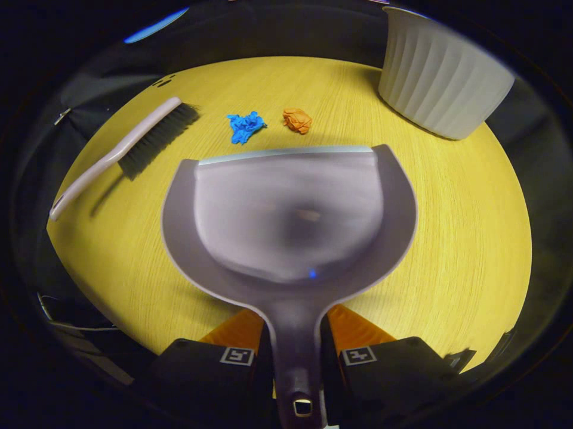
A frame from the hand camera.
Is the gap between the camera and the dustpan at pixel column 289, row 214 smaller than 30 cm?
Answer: Yes
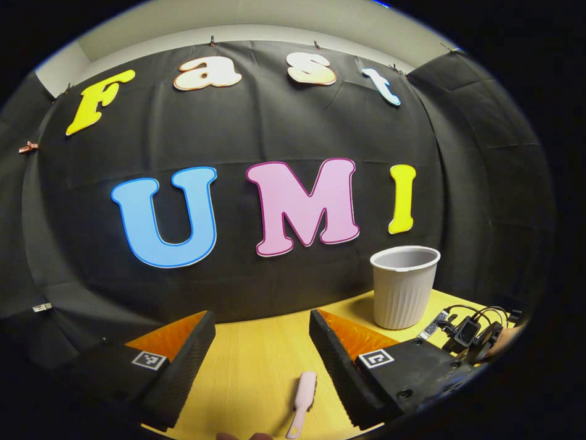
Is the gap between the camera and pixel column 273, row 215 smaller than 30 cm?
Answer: No
